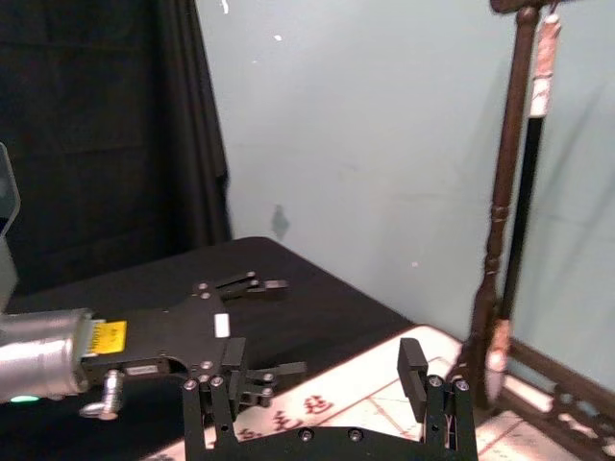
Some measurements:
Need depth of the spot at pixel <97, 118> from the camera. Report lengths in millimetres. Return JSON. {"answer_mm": 770}
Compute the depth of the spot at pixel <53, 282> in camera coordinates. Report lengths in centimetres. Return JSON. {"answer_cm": 77.5}
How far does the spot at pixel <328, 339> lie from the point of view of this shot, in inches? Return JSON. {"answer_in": 18.5}
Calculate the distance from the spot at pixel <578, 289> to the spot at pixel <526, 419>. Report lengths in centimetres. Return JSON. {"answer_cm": 12.8}
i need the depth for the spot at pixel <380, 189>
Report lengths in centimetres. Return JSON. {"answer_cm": 51.1}
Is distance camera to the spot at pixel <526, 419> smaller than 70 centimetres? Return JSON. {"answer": true}
